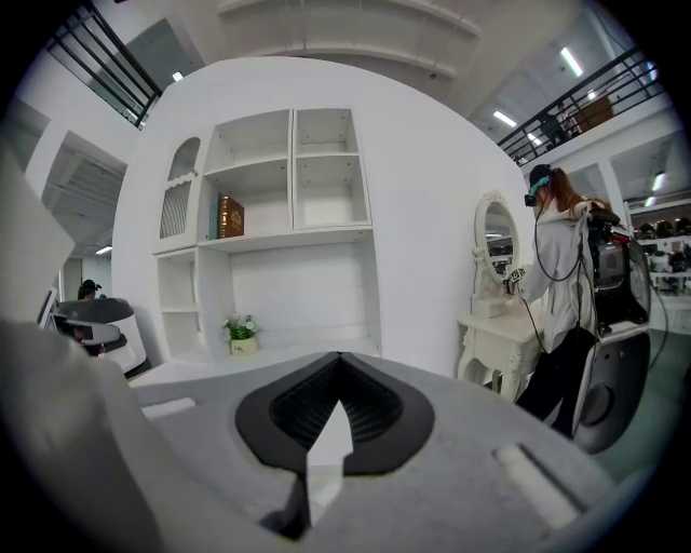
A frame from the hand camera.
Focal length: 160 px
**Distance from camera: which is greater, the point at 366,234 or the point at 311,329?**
the point at 311,329

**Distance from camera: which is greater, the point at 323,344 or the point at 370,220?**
the point at 323,344

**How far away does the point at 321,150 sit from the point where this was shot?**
about 79.6 centimeters

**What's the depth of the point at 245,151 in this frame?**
about 74.7 centimeters

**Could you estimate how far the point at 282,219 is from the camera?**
about 77.9 centimeters

